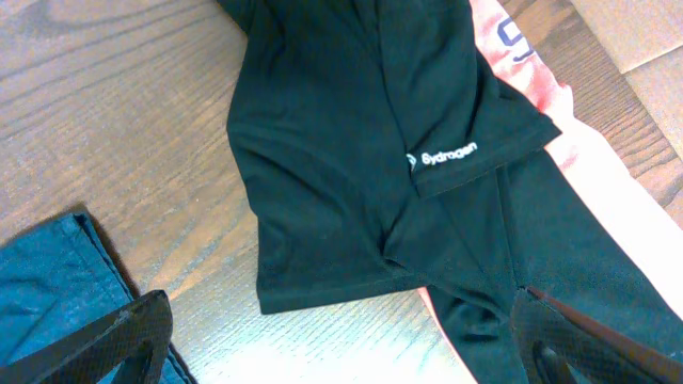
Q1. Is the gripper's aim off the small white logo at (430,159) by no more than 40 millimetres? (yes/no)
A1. no

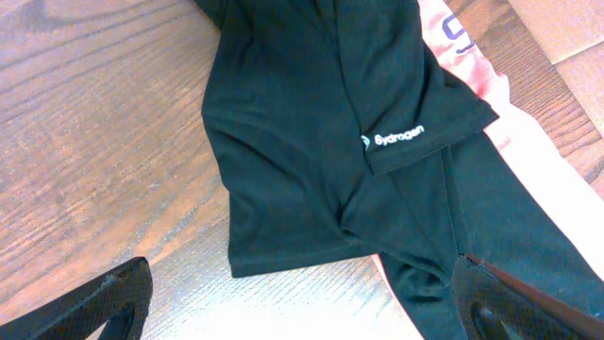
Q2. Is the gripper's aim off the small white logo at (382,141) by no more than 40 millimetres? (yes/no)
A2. no

